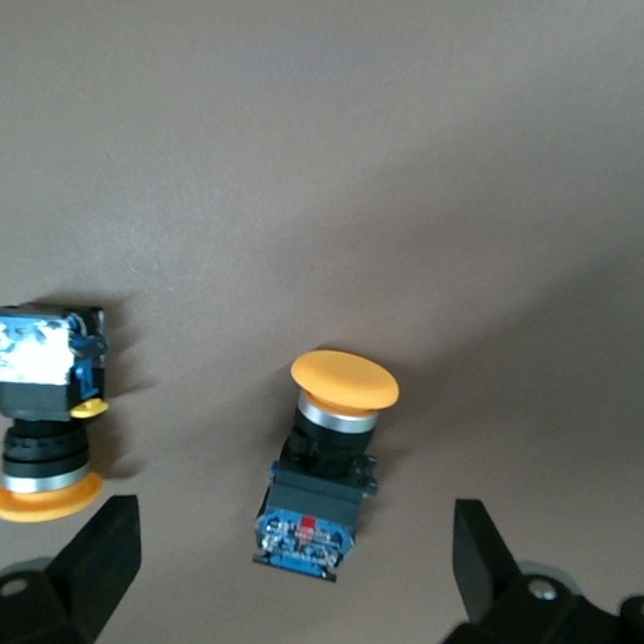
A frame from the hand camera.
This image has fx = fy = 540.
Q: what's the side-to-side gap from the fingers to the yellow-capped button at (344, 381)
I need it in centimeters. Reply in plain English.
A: About 1.3 cm right, I think.
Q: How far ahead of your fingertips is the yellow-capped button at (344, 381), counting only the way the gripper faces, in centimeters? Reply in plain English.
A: Close to 2.3 cm.
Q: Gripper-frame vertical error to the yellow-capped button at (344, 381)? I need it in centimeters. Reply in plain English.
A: Move 3.5 cm up.
